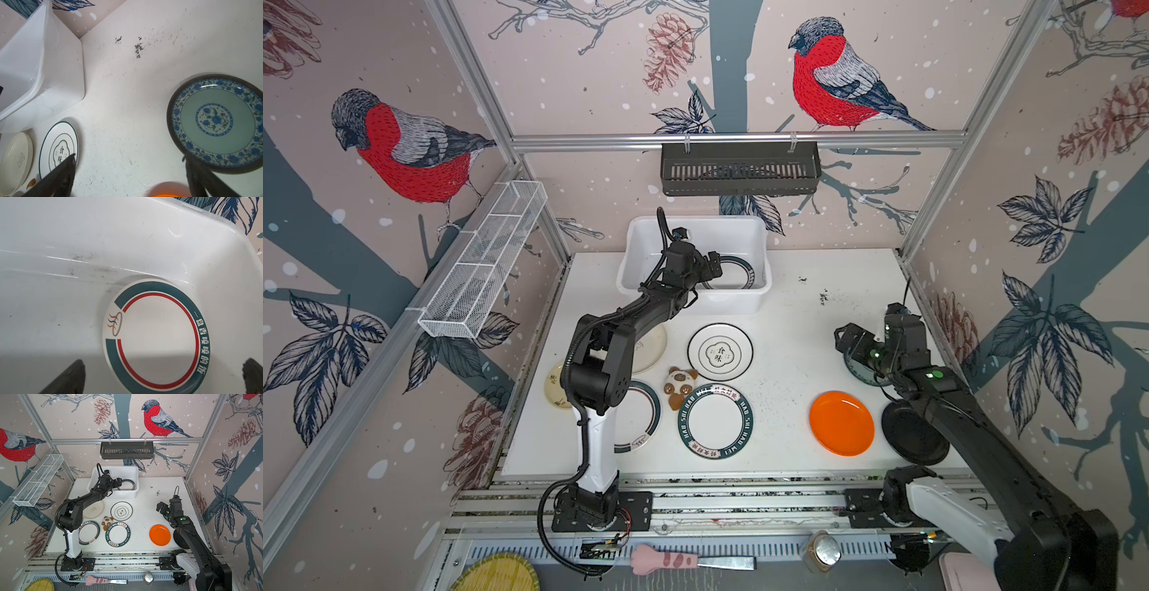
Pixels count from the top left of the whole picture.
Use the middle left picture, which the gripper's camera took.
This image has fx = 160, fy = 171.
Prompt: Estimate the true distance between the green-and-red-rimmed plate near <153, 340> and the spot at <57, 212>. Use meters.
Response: 0.218 m

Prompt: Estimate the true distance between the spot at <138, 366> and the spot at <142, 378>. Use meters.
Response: 0.015 m

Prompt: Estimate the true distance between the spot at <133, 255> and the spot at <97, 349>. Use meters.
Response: 0.149 m

